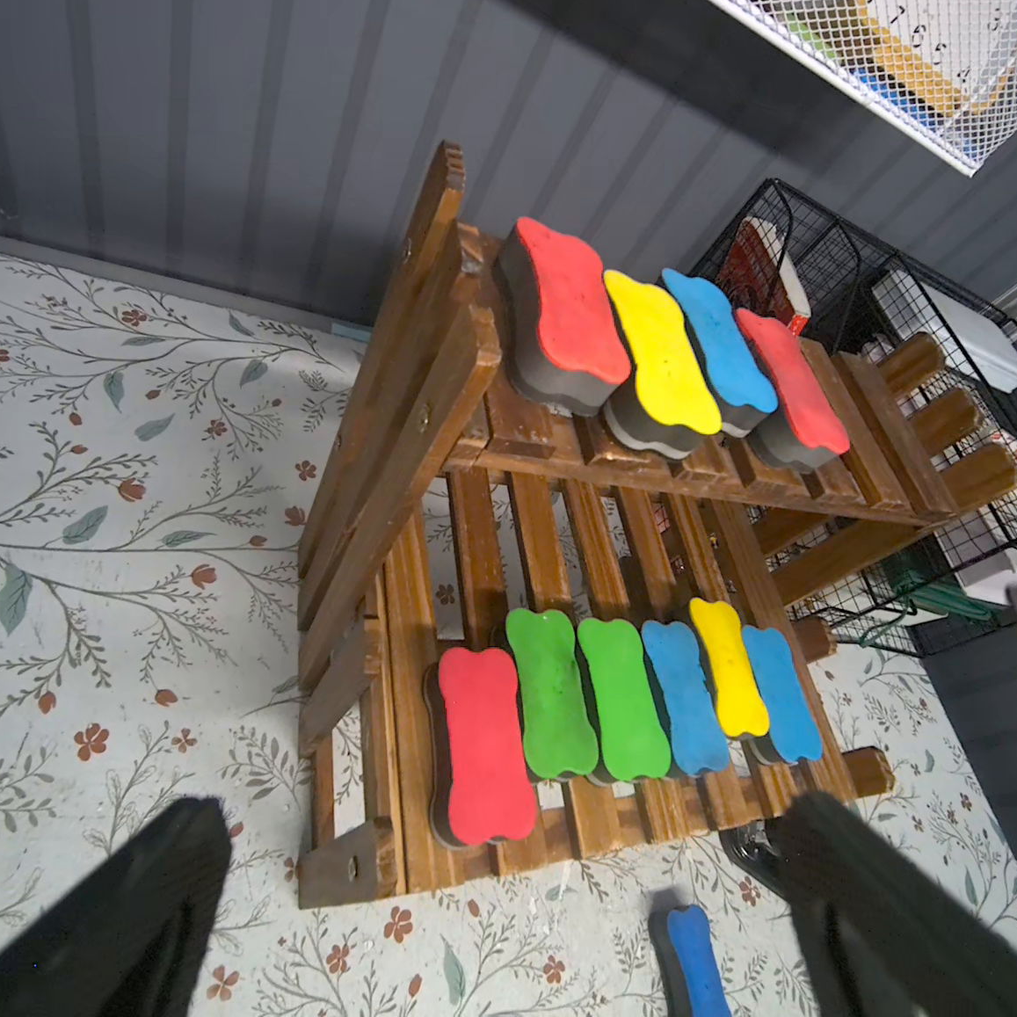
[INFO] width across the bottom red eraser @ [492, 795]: 3.0 centimetres
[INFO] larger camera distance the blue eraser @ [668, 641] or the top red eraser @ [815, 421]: the blue eraser
